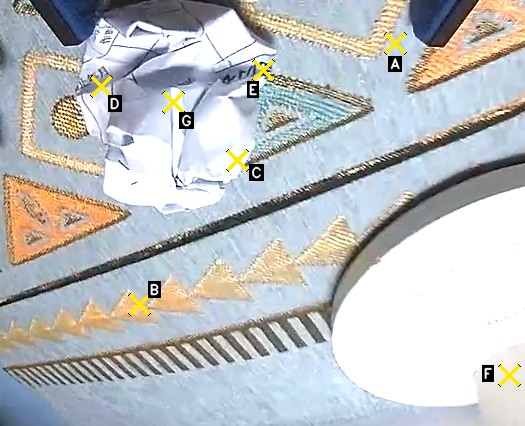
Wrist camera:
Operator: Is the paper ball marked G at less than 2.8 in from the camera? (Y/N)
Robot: N
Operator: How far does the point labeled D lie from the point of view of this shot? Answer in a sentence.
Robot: Its depth is about 4.2 in.
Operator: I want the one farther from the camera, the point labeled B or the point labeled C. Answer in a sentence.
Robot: The point labeled B is farther.
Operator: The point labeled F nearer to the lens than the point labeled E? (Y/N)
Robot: N
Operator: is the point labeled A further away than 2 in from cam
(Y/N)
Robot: Y
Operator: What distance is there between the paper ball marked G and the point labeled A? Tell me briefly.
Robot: roughly 2.5 in
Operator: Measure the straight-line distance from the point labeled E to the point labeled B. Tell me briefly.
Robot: Just about 5.4 in.
